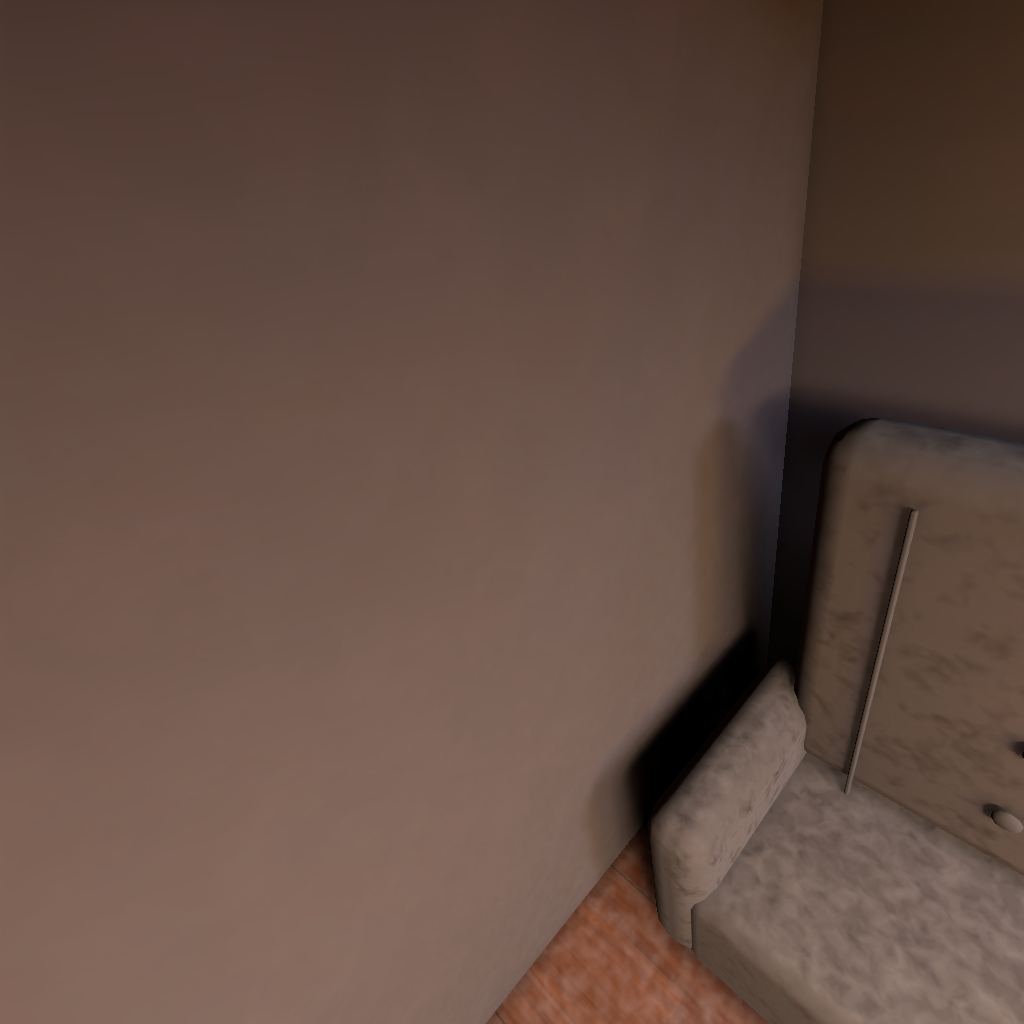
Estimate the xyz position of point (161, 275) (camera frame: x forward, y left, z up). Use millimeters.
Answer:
(597, 354, 239)

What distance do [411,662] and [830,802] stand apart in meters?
1.301

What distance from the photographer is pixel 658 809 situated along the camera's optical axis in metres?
1.456

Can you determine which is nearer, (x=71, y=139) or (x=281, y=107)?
(x=71, y=139)

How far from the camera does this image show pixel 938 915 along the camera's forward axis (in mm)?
1356

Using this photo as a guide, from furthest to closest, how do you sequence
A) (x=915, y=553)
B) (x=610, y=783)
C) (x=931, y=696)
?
(x=610, y=783), (x=931, y=696), (x=915, y=553)

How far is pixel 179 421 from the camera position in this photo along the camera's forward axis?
2.132 feet

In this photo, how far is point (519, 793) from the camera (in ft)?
4.555

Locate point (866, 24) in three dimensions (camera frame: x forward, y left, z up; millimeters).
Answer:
(1210, -726, 998)

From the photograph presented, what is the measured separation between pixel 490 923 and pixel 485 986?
24.6cm

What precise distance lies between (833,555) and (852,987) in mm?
939

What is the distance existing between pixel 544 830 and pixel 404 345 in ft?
4.254

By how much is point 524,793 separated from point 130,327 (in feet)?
4.093

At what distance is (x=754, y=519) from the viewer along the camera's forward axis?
1849 mm

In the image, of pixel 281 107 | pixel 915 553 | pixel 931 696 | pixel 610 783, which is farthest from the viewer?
pixel 610 783

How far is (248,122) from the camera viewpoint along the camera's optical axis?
1.994 feet

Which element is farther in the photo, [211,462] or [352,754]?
[352,754]

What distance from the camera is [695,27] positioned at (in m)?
1.006

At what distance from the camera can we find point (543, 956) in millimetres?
1756

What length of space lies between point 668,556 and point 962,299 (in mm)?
872

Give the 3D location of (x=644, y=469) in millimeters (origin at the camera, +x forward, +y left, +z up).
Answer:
(1325, -297, 95)

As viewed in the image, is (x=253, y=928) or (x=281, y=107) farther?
(x=253, y=928)

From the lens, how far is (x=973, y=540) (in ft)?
3.437
